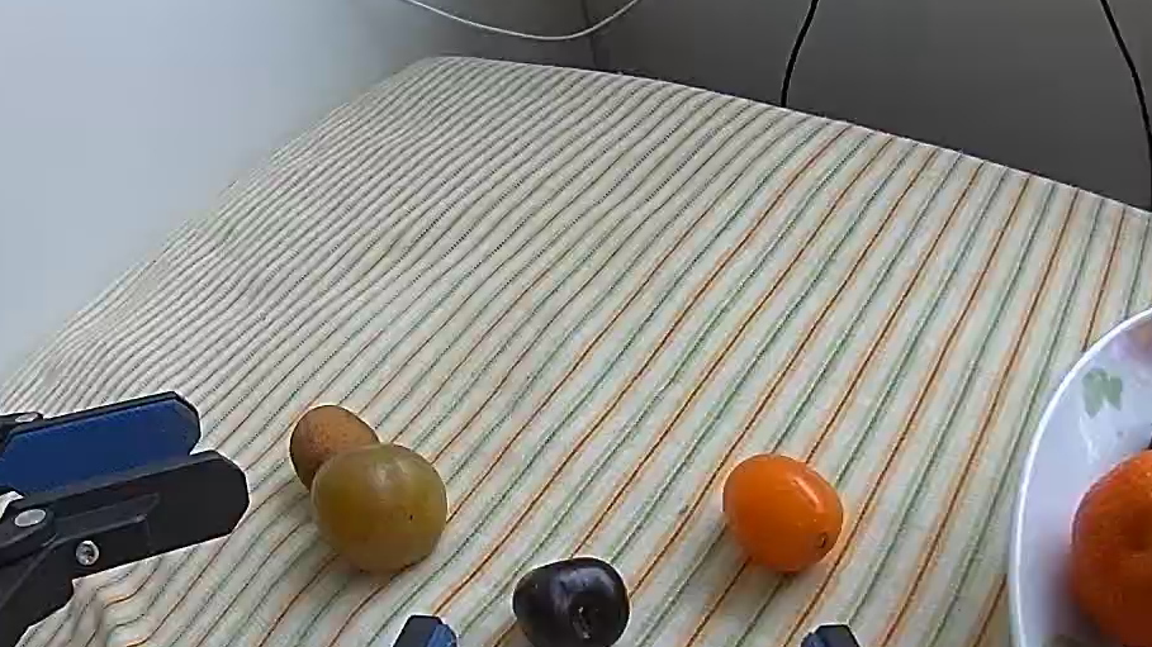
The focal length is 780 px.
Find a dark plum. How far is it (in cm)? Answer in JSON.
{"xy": [573, 608], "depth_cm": 15.8}
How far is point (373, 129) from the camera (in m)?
0.37
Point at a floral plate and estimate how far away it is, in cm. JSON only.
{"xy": [1096, 390], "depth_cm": 15.0}
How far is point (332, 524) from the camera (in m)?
0.18
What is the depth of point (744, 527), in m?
0.17
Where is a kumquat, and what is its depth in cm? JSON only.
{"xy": [782, 510], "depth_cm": 16.3}
